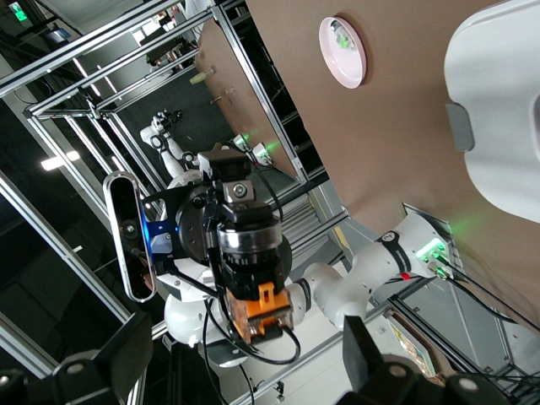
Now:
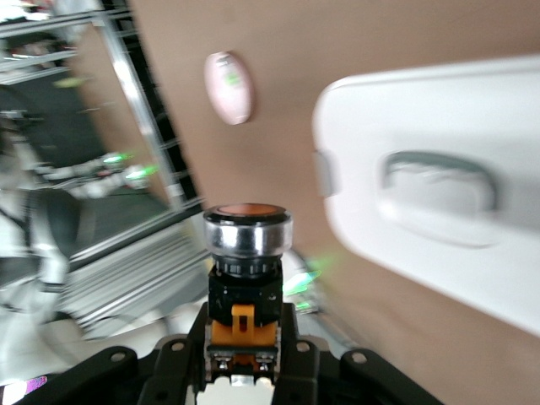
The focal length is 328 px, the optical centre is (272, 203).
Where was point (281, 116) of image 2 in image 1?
[404, 69]
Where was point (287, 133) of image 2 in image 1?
[412, 87]
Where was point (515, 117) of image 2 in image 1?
out of view
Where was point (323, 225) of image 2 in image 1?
[463, 183]
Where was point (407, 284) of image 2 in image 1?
out of view
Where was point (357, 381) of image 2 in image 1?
on the gripper
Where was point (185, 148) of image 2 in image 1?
[304, 120]
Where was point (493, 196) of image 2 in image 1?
out of view
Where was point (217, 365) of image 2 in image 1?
moved
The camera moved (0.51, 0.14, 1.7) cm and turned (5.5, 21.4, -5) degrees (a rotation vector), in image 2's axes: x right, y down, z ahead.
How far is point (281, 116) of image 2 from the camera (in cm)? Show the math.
Same point in image 1: (404, 69)
Lens distortion: small
Without the rotation = (404, 69) rotated by (-5.5, -21.4, 5) degrees = (282, 119)
Disparity in y = 119 - 116 = 3 px, too small to triangulate
Depth by eye ≈ 74.4 cm
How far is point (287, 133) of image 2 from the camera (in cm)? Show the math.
Same point in image 1: (412, 87)
Lens distortion: small
Without the rotation = (412, 87) rotated by (-5.5, -21.4, 5) degrees = (287, 136)
Disparity in y = 136 - 133 = 3 px, too small to triangulate
Depth by eye ≈ 75.5 cm
